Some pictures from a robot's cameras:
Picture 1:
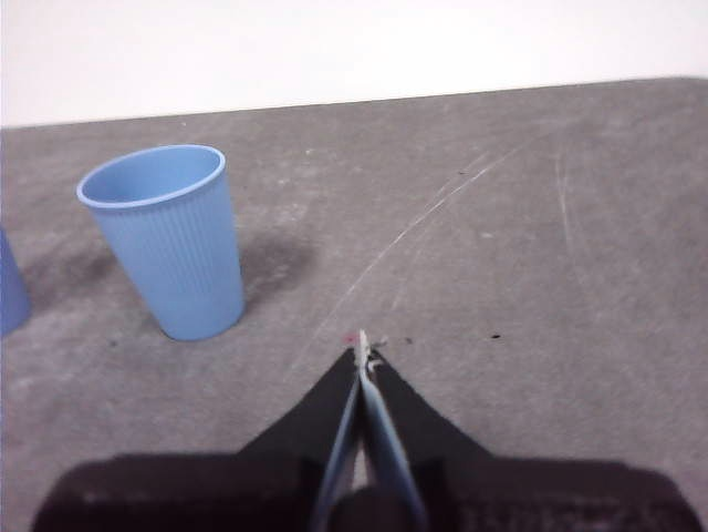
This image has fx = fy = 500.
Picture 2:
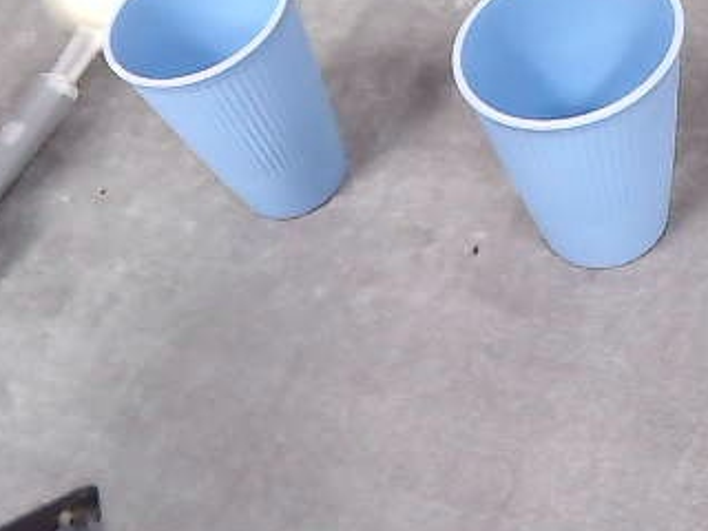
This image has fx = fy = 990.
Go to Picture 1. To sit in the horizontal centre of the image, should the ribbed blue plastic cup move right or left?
Right
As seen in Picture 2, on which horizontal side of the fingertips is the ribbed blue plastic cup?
Right
